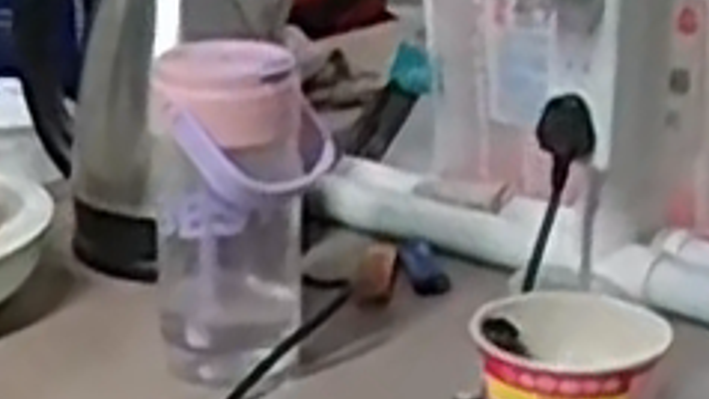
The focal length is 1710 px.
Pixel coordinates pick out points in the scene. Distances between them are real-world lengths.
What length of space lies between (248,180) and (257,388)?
0.126 metres

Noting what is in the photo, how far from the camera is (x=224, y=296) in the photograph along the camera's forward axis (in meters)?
0.955

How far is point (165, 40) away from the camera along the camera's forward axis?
3.552 feet

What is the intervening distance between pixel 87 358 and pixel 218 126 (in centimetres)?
15.5

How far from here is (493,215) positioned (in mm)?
1090

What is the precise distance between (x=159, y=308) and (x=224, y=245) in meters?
0.054

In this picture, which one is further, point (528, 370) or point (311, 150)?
point (311, 150)

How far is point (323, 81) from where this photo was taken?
1417 mm

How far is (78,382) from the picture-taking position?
0.903 metres

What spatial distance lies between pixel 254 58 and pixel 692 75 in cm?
26.9

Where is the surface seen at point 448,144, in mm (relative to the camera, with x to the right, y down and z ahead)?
(65, -38, 1190)

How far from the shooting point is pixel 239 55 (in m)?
0.906

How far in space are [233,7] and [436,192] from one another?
0.594ft

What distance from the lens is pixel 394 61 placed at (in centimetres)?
134.9

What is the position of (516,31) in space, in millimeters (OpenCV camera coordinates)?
(101, -105, 1070)

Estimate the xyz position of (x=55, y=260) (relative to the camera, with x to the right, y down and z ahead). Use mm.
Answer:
(-194, 40, 1094)

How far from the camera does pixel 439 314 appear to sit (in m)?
1.003

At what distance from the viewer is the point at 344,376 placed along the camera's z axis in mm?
1043

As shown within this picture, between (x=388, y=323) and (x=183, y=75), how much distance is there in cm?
22.8
